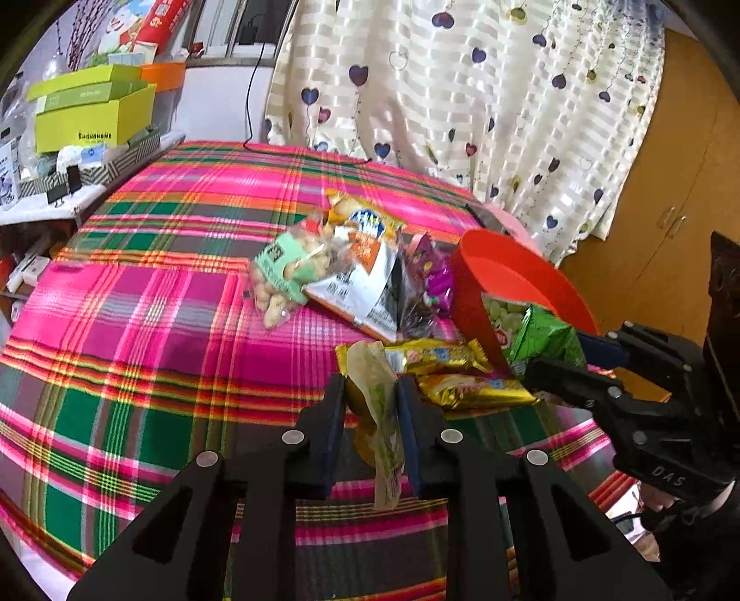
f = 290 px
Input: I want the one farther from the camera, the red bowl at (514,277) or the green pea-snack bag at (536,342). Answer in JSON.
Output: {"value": "red bowl"}
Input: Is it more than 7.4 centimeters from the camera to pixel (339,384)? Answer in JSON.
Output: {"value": true}
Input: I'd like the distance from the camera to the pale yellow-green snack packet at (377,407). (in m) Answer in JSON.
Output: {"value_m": 0.102}
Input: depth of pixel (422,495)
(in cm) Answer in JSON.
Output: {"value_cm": 6.4}
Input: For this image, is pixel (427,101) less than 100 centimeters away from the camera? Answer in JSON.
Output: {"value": true}
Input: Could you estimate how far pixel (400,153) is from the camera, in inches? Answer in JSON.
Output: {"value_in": 26.8}
